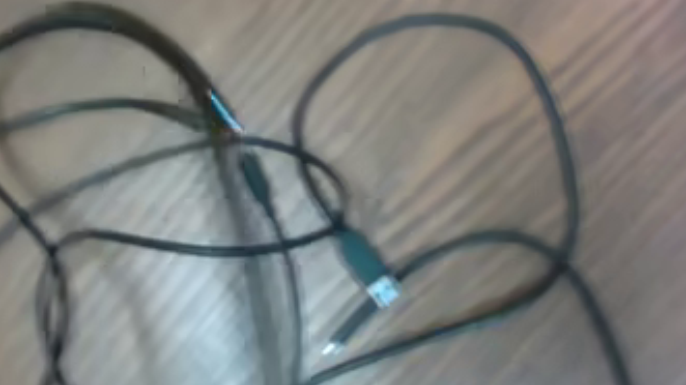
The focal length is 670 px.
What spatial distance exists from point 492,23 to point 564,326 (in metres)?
0.15

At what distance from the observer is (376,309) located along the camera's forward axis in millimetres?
345

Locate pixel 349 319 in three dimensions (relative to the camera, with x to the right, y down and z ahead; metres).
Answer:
(0.002, 0.065, 0.344)

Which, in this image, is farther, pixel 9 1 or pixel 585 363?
pixel 9 1

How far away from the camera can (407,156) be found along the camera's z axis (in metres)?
0.35

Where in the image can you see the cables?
(249, 251)

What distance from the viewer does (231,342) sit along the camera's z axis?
34.5 centimetres

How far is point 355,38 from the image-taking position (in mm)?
359

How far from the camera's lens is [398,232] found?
0.35 m

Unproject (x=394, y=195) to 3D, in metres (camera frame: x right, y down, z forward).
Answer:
(0.025, 0.002, 0.351)

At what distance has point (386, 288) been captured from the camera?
34.3 cm

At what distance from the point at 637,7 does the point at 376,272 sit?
18.0 centimetres

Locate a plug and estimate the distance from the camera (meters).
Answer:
(369,282), 0.342 meters

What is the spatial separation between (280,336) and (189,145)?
11.2cm

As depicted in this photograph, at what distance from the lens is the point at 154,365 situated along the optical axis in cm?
34.5

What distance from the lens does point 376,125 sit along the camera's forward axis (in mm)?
354

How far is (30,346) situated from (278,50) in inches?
8.32
